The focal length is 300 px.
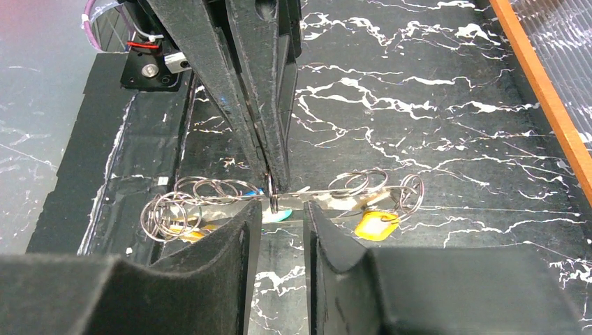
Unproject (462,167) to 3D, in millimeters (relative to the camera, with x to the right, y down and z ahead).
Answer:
(179, -4, 324)

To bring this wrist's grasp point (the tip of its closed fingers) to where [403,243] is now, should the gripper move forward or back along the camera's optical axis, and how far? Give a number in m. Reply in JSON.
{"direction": "forward", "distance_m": 0.141}

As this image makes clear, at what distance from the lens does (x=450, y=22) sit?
0.412m

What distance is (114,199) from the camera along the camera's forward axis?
306 mm

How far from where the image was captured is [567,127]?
0.317 metres

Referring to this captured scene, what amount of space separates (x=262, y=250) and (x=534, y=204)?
281 millimetres

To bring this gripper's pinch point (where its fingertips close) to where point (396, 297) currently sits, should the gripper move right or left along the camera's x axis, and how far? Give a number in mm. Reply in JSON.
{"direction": "right", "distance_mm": 18}

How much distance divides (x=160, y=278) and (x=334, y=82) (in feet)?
1.161

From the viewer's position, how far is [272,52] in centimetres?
11.9

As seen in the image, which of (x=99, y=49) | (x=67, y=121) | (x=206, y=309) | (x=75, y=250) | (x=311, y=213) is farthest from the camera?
(x=99, y=49)

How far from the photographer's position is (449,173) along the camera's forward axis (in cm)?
32.1

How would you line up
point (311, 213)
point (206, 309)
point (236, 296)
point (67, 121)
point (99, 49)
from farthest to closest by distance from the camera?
point (99, 49) → point (67, 121) → point (311, 213) → point (236, 296) → point (206, 309)

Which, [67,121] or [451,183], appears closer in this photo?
[451,183]

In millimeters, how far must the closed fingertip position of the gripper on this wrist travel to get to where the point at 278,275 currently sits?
151

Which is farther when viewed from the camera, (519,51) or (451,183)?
(519,51)

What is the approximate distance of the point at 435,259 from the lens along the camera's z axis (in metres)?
0.033

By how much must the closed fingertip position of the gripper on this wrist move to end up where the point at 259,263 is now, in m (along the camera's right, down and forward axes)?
(-0.027, 0.069, 0.133)

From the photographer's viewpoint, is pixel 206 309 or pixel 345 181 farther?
pixel 345 181

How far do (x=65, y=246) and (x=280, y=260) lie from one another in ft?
0.672

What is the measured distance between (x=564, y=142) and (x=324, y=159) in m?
0.252

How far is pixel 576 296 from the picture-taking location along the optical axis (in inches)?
10.74

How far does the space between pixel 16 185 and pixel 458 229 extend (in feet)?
1.480

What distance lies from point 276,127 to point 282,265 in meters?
0.184

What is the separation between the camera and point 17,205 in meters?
0.301

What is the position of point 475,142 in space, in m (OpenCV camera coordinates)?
(0.200, -0.032, 0.336)

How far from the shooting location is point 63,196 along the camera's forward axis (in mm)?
304

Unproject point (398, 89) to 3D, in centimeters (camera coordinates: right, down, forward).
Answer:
(12.4, -9.8, 36.5)
